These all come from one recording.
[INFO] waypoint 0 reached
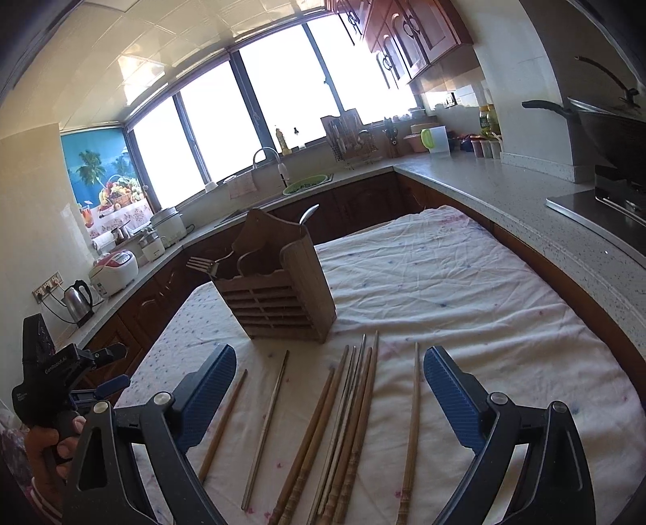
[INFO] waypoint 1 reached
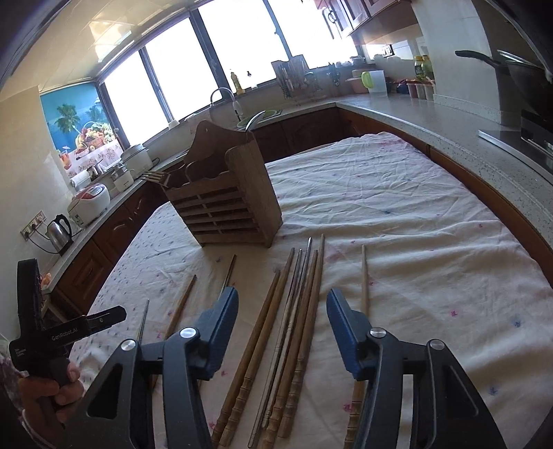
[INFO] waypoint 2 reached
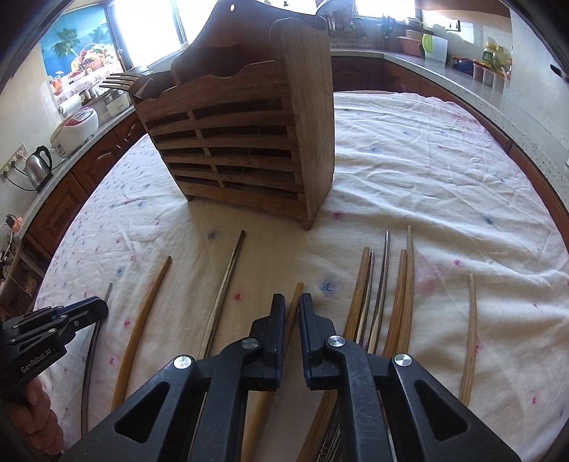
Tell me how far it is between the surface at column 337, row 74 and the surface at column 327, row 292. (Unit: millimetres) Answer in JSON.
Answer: {"answer_mm": 1169}
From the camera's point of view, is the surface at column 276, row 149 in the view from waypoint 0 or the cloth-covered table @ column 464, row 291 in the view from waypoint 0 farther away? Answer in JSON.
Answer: {"answer": "surface at column 276, row 149 in the view from waypoint 0"}
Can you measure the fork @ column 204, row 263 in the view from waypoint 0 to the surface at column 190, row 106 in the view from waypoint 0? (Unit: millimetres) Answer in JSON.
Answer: {"answer_mm": 2282}
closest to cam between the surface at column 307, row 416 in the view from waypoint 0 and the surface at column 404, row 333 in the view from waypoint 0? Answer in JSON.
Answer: {"answer": "surface at column 307, row 416 in the view from waypoint 0"}
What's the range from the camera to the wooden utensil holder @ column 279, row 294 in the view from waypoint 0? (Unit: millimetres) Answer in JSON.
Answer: {"answer_mm": 301}
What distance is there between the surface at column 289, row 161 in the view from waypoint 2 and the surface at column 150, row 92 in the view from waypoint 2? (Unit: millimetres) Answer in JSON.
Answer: {"answer_mm": 134}
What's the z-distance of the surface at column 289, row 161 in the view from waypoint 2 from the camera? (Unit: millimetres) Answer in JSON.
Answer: {"answer_mm": 120}
